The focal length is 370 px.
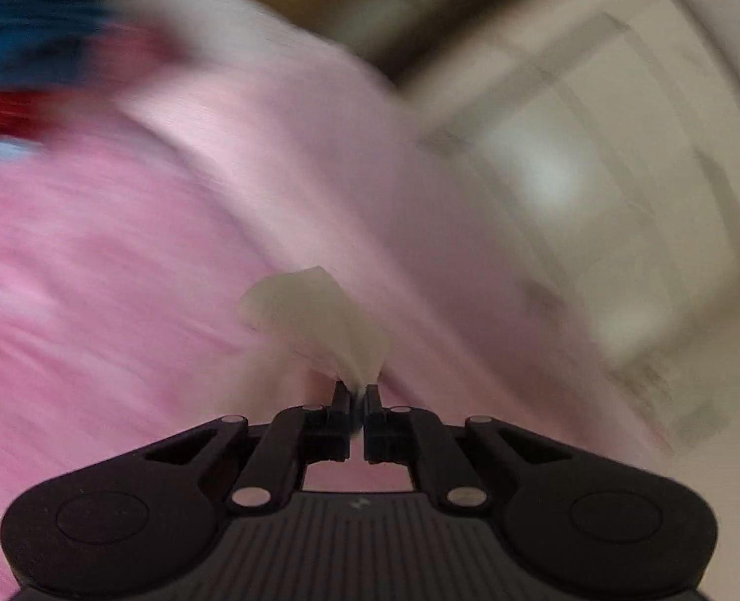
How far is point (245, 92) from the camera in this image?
1.093 ft

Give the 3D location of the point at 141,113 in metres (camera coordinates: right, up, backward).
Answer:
(-0.249, 0.207, -0.306)

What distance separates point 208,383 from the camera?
10.46 inches

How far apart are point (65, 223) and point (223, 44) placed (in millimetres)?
378

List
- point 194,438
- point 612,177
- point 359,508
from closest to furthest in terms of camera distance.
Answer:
point 359,508, point 194,438, point 612,177

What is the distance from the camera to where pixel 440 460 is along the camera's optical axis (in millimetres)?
74

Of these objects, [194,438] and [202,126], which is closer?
[194,438]

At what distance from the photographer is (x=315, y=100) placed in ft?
1.28

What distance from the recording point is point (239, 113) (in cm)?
33.2

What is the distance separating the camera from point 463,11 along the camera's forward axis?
2347 millimetres

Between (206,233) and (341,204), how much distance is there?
14.6 centimetres

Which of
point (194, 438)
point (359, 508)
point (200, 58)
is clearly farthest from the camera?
point (200, 58)

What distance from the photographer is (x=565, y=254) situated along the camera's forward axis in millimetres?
1837

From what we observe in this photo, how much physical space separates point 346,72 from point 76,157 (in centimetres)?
38.3

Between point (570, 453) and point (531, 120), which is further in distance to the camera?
point (531, 120)

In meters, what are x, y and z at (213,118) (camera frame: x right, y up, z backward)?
(-0.163, 0.193, -0.327)

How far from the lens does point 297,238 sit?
38.1 cm

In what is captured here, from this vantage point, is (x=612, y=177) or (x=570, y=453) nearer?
(x=570, y=453)

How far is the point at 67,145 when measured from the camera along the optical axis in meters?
0.24

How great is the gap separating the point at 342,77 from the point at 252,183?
22.9cm

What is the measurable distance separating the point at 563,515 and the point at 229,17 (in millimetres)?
661

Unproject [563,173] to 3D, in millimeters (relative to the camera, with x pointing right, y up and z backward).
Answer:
(1033, 675, -1676)

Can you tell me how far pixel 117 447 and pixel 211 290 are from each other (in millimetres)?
176
